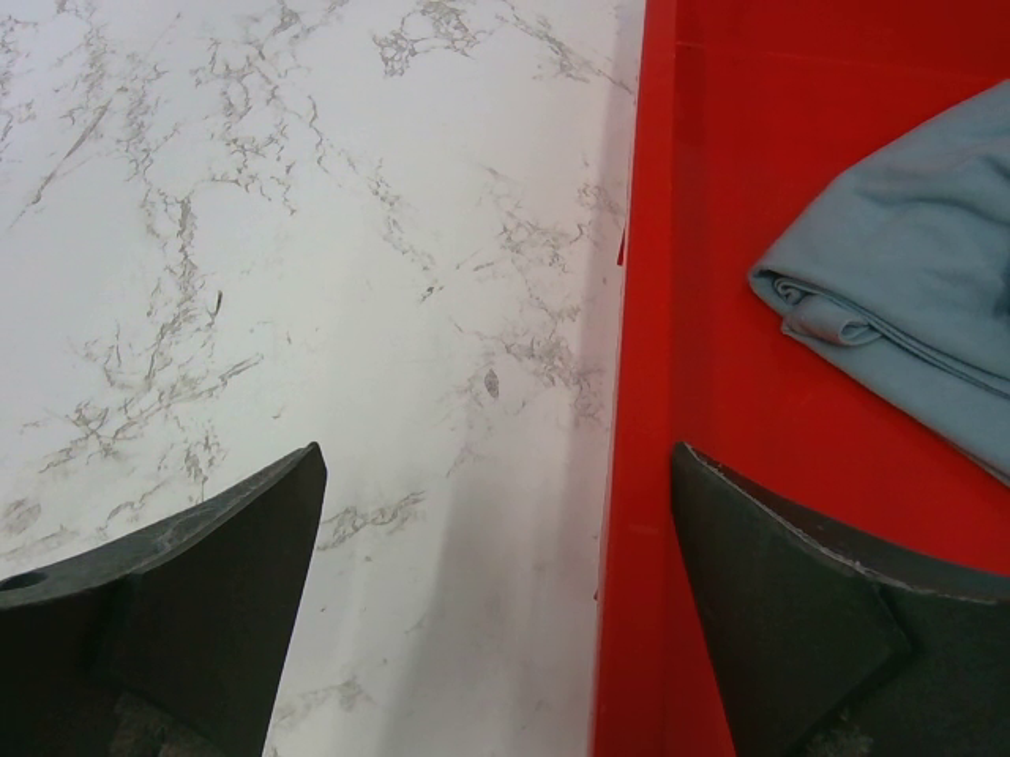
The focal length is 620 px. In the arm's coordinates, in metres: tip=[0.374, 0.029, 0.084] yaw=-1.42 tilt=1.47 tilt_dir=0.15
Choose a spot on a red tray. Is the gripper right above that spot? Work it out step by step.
Red tray: at (766, 95)
Where the gripper would land: (489, 566)
Offset right in the picture ~ 0.160 m
Offset up in the picture ~ 0.269 m
Picture right, in the arm's axes = (cos(yaw), sin(yaw)) = (cos(-1.42), sin(-1.42)) = (0.150, -0.989)
Picture up, in the arm's axes = (-sin(yaw), cos(yaw)) = (0.989, 0.150)
Move = offset right * picture right + offset up * picture up = 0.160 * (0.150, -0.989) + 0.269 * (0.989, 0.150) = (0.290, -0.118) m
Goal = tip + move = (0.374, 0.029) + (0.290, -0.118) = (0.664, -0.089) m
Distance to move = sqrt(0.290**2 + (-0.118)**2) = 0.313 m
Lined up (within 0.02 m)? 0.313 >= 0.02, so no
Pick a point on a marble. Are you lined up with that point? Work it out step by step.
Marble: at (295, 221)
Where the gripper would land: (489, 566)
Offset right in the picture ~ -0.093 m
Offset up in the picture ~ 0.165 m
Picture right, in the arm's axes = (cos(yaw), sin(yaw)) = (cos(-1.42), sin(-1.42)) = (0.150, -0.989)
Picture up, in the arm's axes = (-sin(yaw), cos(yaw)) = (0.989, 0.150)
Move = offset right * picture right + offset up * picture up = -0.093 * (0.150, -0.989) + 0.165 * (0.989, 0.150) = (0.149, 0.117) m
Goal = tip + move = (0.374, 0.029) + (0.149, 0.117) = (0.523, 0.146) m
Distance to move = sqrt(0.149**2 + 0.117**2) = 0.189 m
Lined up (within 0.02 m)? 0.189 >= 0.02, so no
